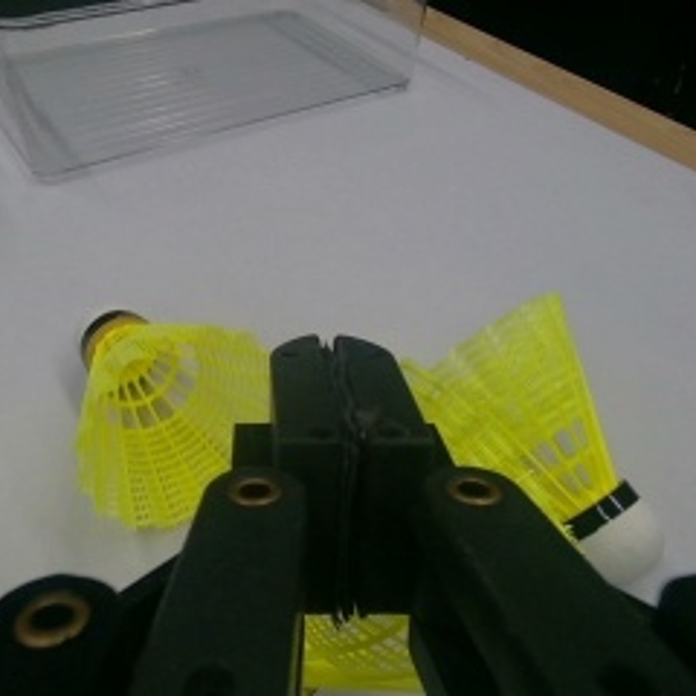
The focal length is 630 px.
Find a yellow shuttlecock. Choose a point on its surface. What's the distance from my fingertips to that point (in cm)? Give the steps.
Where the fingertips would meet: pixel (324, 384), depth ≈ 11.2 cm
Yellow shuttlecock: pixel (178, 375), depth ≈ 21.6 cm
Forward = object depth - fingertip depth = 21.6 - 11.2 = 10.4 cm
Right of the fingertips ≈ -4.2 cm
Down from the fingertips ≈ 0.3 cm
Straight-line distance = sqrt(forward^2 + right^2 + down^2) = sqrt(10.4^2 + (-4.2)^2 + 0.3^2) = 11.2 cm
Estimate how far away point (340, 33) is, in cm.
46.7
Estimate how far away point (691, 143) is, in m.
0.425
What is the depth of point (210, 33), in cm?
46.1
